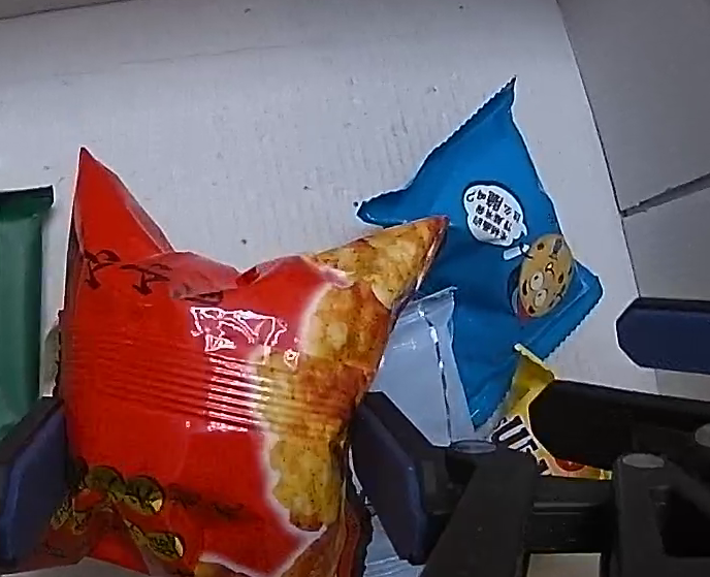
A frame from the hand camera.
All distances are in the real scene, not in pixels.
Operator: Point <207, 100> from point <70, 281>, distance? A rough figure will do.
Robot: I'd say 11 cm.
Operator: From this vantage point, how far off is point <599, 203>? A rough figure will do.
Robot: Roughly 28 cm from the viewpoint.
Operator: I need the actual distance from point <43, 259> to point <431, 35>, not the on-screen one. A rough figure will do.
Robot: Roughly 15 cm.
